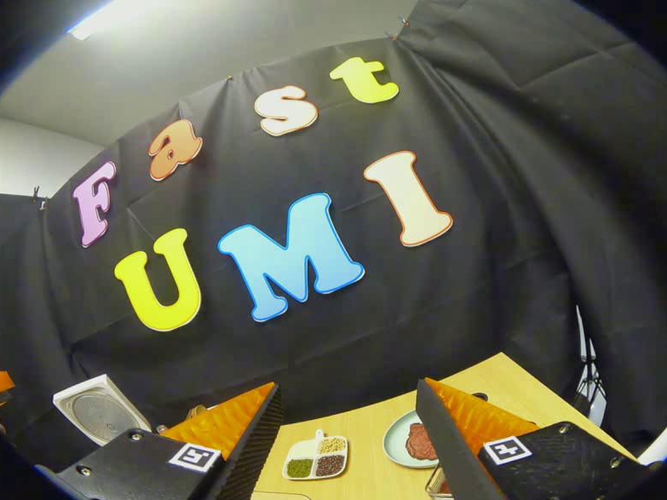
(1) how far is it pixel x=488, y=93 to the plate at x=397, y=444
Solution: 41.8 in
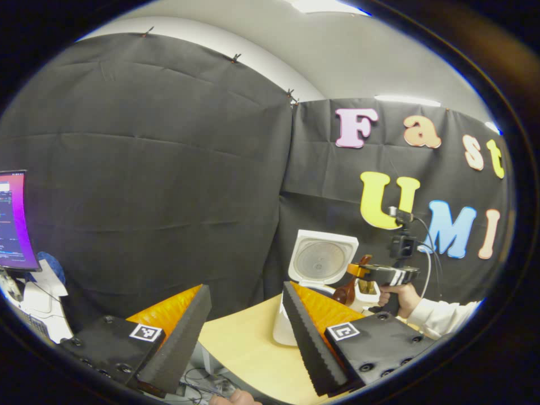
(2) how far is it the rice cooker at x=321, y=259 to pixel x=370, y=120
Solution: 41.4 in
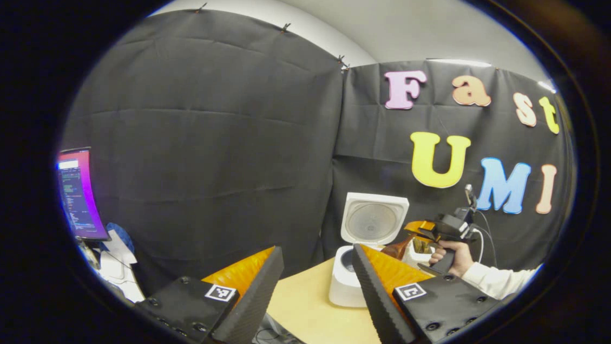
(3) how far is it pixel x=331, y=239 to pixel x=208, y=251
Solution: 34.1 in
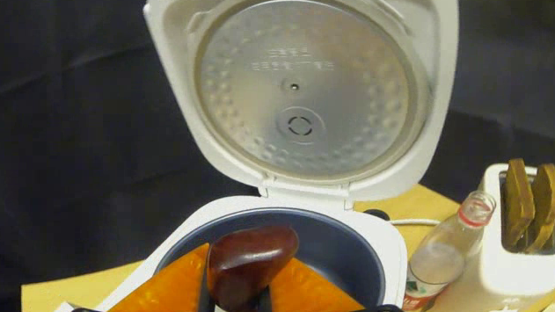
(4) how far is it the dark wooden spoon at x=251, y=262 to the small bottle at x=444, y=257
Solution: 8.2 in
